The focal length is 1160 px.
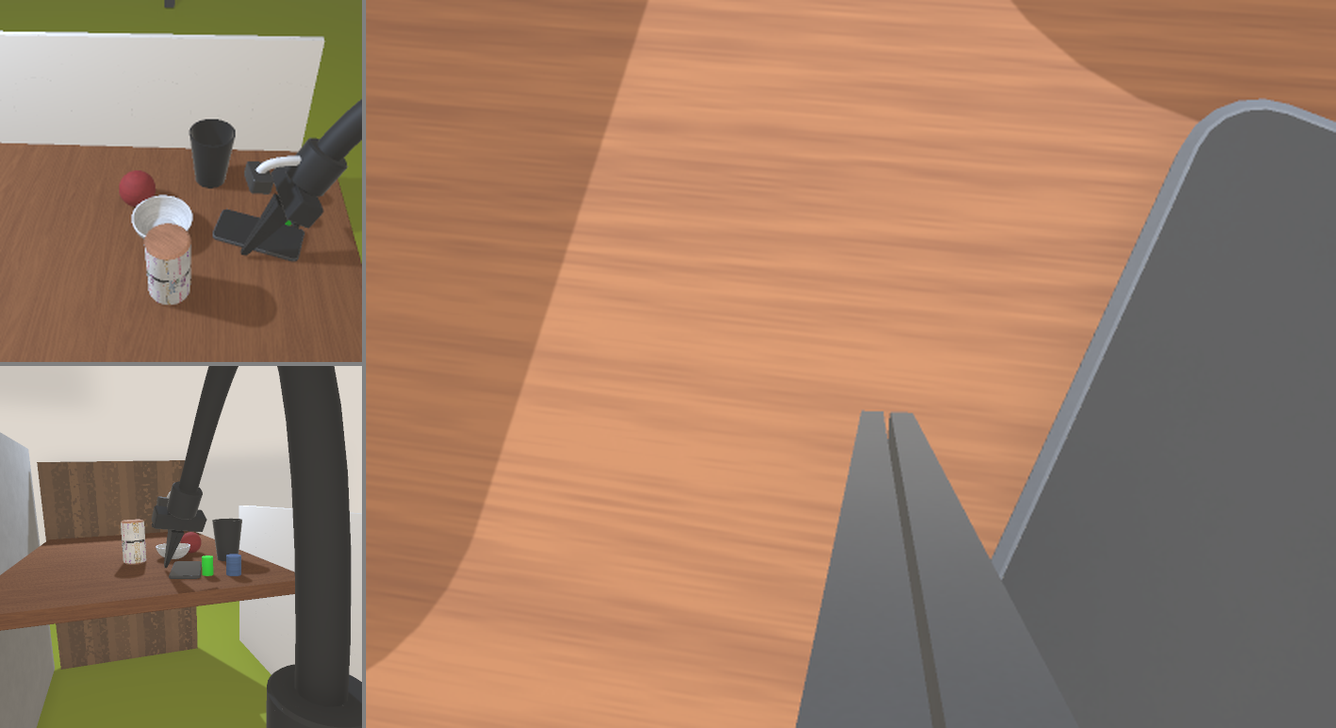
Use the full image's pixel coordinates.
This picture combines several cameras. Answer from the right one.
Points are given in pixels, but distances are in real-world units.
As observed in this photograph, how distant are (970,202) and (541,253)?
0.06 meters

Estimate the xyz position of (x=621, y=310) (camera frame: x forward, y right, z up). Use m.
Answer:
(0.162, -0.033, 0.008)

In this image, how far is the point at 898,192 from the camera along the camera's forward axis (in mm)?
161

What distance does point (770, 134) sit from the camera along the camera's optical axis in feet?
0.54

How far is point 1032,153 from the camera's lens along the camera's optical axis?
0.16m

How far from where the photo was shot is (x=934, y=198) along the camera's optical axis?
0.16 m

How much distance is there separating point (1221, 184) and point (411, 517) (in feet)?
0.39

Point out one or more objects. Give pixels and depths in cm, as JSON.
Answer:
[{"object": "phone", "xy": [1297, 466], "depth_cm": 14.2}]

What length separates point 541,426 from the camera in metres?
0.16

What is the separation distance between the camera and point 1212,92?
0.16m

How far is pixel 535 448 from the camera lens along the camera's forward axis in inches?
6.33

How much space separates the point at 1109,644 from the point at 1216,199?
0.06 meters

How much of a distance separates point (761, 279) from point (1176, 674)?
0.243ft

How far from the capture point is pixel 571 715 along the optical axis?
15.5 cm

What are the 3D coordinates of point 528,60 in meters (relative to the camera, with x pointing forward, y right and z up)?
(0.169, -0.048, 0.045)
